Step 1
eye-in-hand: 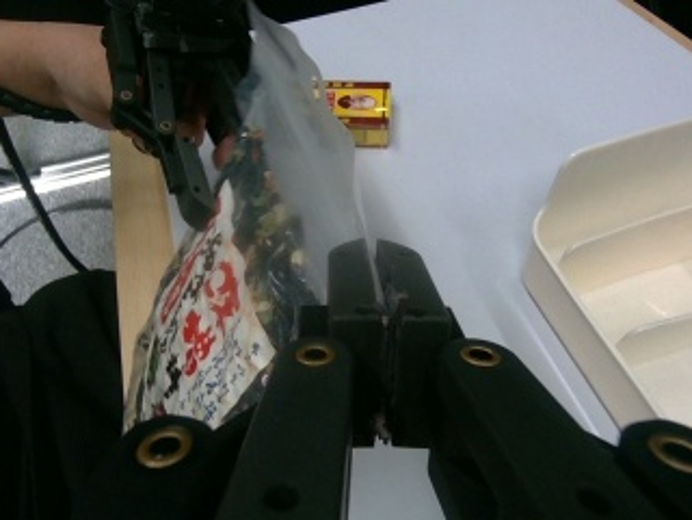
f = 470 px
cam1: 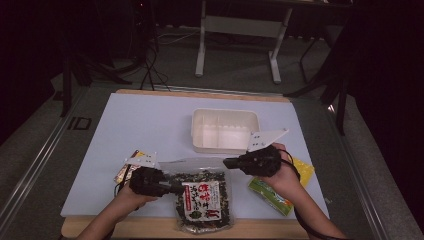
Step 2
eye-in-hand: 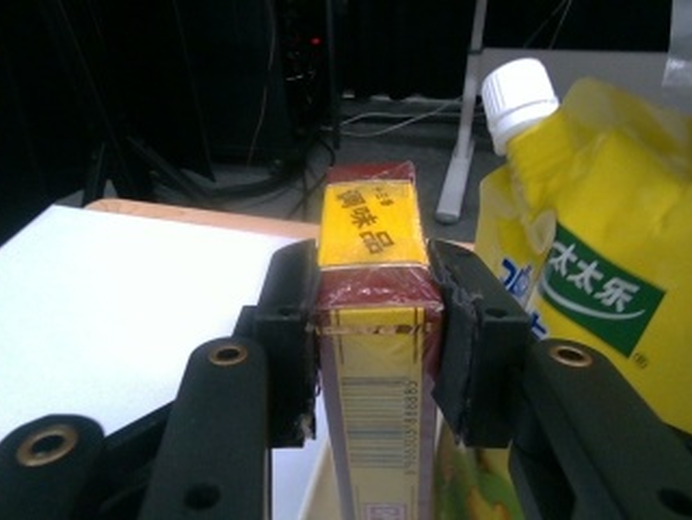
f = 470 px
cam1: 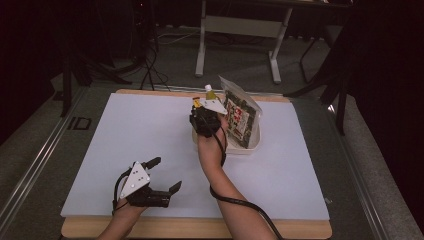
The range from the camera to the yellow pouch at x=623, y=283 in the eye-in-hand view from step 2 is 10 cm.
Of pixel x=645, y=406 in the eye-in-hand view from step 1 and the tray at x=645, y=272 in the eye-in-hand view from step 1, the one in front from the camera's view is pixel x=645, y=406 in the eye-in-hand view from step 1.
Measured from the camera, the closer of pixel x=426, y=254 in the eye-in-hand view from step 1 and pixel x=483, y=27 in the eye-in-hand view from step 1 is pixel x=426, y=254 in the eye-in-hand view from step 1.
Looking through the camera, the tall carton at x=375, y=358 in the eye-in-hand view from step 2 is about 9 cm away.
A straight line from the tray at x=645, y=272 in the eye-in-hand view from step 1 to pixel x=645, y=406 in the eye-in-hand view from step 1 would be 12 cm long.
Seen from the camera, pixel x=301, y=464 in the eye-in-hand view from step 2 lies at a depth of 25 cm.
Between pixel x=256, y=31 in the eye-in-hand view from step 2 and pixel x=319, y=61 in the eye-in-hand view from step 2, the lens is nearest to pixel x=256, y=31 in the eye-in-hand view from step 2.
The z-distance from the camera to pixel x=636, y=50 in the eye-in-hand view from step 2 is 142 cm.
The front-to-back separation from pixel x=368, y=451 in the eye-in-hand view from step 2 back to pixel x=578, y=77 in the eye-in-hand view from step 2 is 137 cm.
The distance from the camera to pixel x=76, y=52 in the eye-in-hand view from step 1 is 27 cm.
